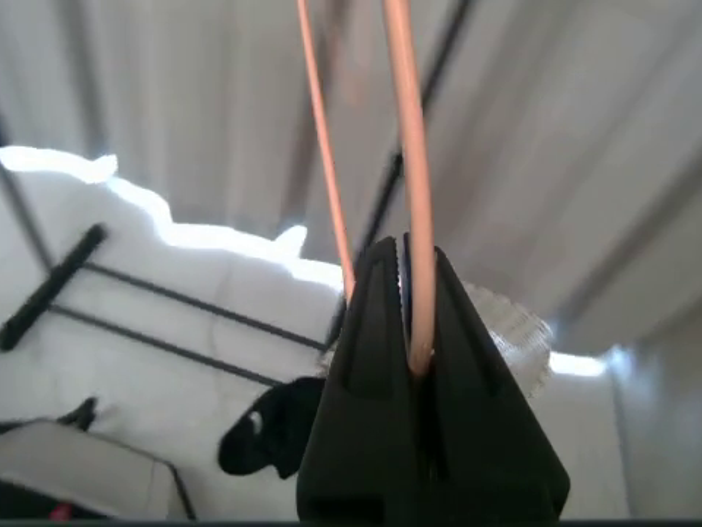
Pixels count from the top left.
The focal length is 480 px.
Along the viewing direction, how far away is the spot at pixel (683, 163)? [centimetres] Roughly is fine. about 88 centimetres
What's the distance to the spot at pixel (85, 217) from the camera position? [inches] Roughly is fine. about 52 inches
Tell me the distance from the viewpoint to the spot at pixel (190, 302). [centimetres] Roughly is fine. about 126 centimetres
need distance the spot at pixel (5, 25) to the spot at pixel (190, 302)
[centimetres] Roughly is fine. about 78 centimetres
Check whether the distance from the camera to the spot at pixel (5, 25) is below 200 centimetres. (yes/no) yes
